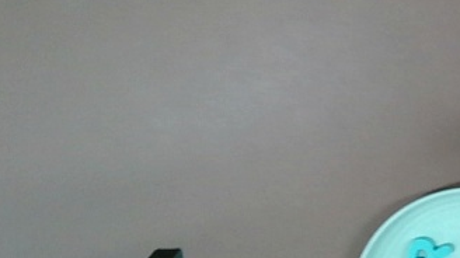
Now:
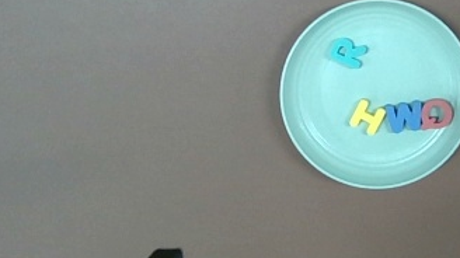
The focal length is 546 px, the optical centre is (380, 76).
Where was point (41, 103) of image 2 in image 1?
out of view
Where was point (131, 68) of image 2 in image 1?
out of view
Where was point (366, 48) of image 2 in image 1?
[451, 246]
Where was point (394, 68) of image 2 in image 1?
out of view
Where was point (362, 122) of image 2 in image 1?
out of view
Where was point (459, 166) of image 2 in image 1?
out of view
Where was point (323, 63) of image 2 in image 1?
out of view
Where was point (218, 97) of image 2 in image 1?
out of view
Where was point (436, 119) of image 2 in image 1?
out of view
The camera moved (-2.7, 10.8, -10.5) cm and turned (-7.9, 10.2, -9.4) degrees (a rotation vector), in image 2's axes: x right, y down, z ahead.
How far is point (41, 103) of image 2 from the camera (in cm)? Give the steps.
Same point in image 1: out of view, so can't triangulate
Depth by eye ≈ 57.1 cm
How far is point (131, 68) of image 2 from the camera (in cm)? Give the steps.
Same point in image 1: out of view, so can't triangulate
Depth by eye ≈ 56.9 cm
